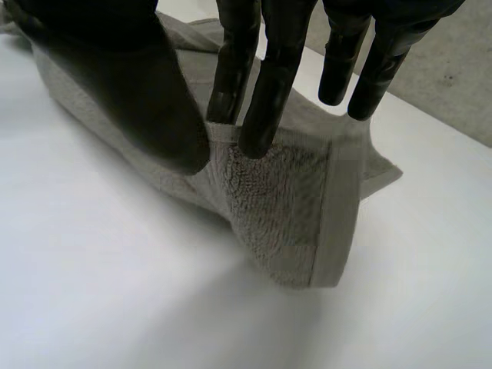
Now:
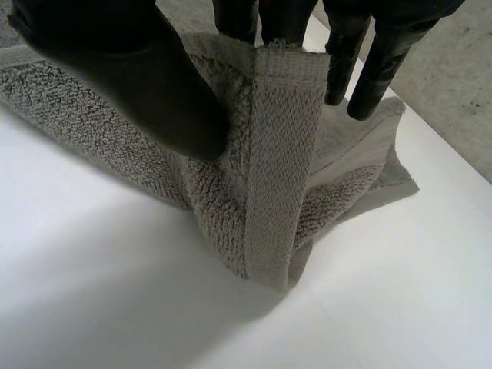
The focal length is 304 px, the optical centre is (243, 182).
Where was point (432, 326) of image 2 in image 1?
[446, 290]
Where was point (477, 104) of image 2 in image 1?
[450, 77]
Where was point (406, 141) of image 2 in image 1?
[392, 127]
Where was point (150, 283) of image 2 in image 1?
[192, 305]
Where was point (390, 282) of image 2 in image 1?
[399, 260]
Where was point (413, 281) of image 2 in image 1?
[421, 254]
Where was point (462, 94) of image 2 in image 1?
[434, 70]
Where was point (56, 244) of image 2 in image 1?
[114, 291]
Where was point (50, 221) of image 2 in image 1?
[105, 275]
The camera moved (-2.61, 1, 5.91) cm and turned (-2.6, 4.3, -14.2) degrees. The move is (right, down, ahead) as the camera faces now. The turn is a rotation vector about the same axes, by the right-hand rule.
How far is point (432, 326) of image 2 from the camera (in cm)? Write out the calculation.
Same point in image 1: (446, 290)
Lens distortion: small
With the camera's turn undone = (446, 290) rotated by (2.6, -4.3, 14.2) degrees = (383, 311)
Parallax in x = 383 - 432 = -49 px
Pixels from centre = 383 - 243 = 140 px
Depth = (focal length * move right - pixels from centre * move ahead) / parallax = (304 * (-2.61) - 140 * 5.91) / (-49) = (-793.44 - 827.4) / (-49) = -1620.84 / (-49) = 33.1 cm
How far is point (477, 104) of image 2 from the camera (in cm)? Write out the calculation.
Same point in image 1: (450, 77)
Lens distortion: small
With the camera's turn undone = (450, 77) rotated by (2.6, -4.3, 14.2) degrees = (441, 117)
Parallax in x = 441 - 477 = -36 px
Pixels from centre = 441 - 243 = 198 px
Depth = (focal length * move right - pixels from centre * move ahead) / parallax = (304 * (-2.61) - 198 * 5.91) / (-36) = (-793.44 - 1170.18) / (-36) = -1963.62 / (-36) = 54.5 cm
